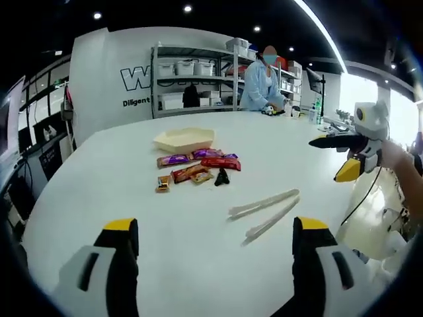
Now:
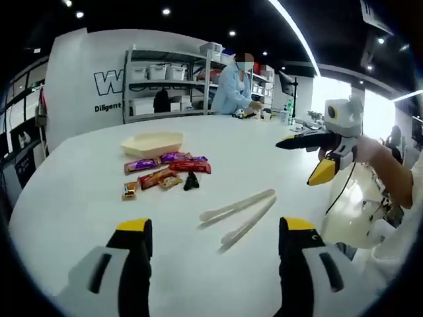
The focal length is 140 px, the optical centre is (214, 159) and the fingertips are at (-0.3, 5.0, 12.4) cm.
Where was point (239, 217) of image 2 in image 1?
[265, 213]
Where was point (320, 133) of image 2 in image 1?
[349, 135]
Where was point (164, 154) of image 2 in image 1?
[196, 150]
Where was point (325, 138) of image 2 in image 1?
[354, 140]
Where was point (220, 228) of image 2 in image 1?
[246, 223]
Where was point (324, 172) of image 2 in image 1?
[350, 170]
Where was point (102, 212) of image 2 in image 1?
[135, 204]
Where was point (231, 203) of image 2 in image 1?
[258, 200]
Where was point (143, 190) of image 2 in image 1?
[176, 184]
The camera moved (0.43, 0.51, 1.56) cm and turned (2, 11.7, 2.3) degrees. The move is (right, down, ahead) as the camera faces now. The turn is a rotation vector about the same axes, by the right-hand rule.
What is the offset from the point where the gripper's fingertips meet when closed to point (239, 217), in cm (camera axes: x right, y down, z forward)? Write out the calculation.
In image 1: (265, 213)
Lens distortion: small
Without the rotation = (265, 213) rotated by (-2, -11.7, -2.3) degrees = (237, 214)
Disparity in y = 214 − 217 = -3 px, too small to triangulate
Depth by eye ≈ 18.7 cm
Right of the camera ≈ 3.7 cm
Down from the camera ≈ 8.4 cm
Offset = (right, down, depth) − fingertips = (3.7, 8.4, 18.7) − (-0.3, 5.0, 12.4) = (4.0, 3.4, 6.3) cm
Is that point where the fingertips would close? no
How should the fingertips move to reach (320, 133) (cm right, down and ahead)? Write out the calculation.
In image 1: (349, 135)
Lens distortion: too large to triangulate
Depth by eye ≈ 21.7 cm
Right of the camera ≈ 21.3 cm
Down from the camera ≈ -5.1 cm
Offset = (right, down, depth) − fingertips = (21.3, -5.1, 21.7) − (-0.3, 5.0, 12.4) = (21.6, -10.1, 9.3) cm
Is that point where the fingertips would close? no
